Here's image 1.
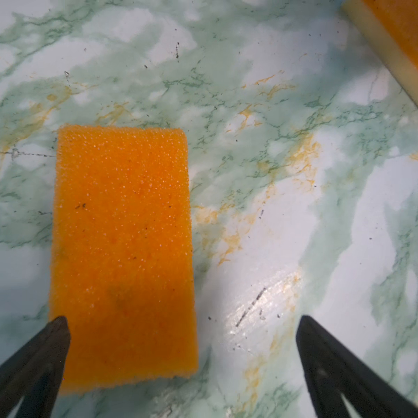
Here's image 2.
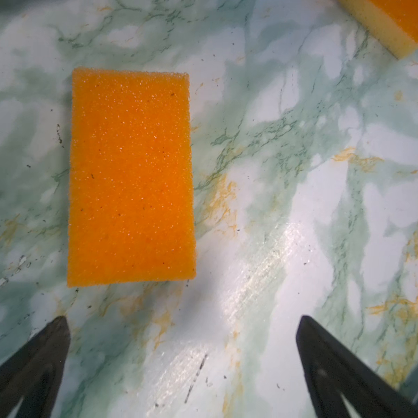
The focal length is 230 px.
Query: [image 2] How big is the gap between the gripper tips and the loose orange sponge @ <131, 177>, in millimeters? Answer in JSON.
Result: {"answer_mm": 77}
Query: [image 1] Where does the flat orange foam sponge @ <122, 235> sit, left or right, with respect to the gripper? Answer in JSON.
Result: {"answer": "left"}
